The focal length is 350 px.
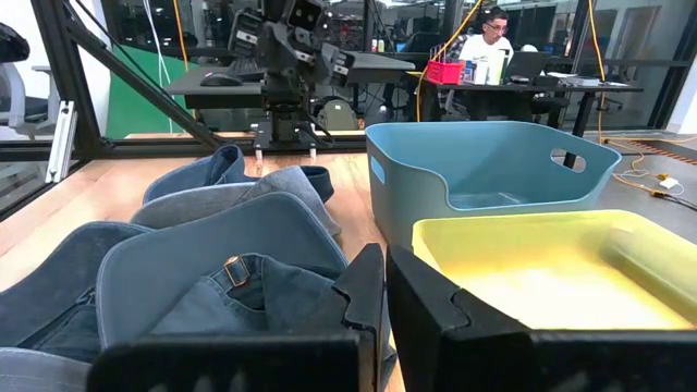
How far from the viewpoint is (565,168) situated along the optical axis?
45.7 centimetres

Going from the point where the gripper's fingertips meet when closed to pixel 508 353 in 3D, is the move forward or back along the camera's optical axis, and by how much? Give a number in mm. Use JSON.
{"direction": "back", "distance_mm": 70}

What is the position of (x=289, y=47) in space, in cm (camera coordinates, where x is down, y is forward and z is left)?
(-19.5, 46.1, 8.4)

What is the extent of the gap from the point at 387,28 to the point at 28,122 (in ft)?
10.07

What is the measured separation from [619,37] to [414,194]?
5288 millimetres

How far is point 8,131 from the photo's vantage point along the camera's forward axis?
2.30 metres

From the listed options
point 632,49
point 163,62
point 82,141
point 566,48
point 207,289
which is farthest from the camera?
point 632,49

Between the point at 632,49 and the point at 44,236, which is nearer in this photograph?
the point at 44,236

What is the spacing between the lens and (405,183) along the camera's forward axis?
34.5cm

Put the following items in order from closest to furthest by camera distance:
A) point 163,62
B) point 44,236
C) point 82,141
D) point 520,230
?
point 520,230, point 44,236, point 82,141, point 163,62

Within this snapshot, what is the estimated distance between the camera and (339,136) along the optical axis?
803 millimetres

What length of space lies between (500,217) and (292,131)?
483 mm

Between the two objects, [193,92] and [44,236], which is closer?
[44,236]

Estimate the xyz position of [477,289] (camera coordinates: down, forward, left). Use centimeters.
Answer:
(9.4, 35.6, -12.5)

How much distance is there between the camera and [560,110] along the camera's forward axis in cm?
346.6

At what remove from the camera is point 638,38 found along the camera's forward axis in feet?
13.79

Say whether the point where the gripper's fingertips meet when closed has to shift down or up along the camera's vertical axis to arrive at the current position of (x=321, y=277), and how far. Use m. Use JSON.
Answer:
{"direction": "down", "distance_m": 0.037}

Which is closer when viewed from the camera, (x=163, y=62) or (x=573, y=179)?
(x=573, y=179)

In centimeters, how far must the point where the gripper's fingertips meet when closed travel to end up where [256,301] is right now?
19.0

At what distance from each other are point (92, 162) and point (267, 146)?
0.32 meters

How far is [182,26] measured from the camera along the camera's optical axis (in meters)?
3.35

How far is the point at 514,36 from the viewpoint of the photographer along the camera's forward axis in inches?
144.48

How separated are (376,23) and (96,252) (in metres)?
3.71

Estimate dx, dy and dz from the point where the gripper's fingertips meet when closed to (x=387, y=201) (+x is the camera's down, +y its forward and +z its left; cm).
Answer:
(-1.2, 28.4, -2.7)

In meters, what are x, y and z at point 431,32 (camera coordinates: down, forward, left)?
(-1.660, 3.552, -0.791)

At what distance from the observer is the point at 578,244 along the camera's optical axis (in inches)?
15.38

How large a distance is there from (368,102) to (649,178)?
2.82 m
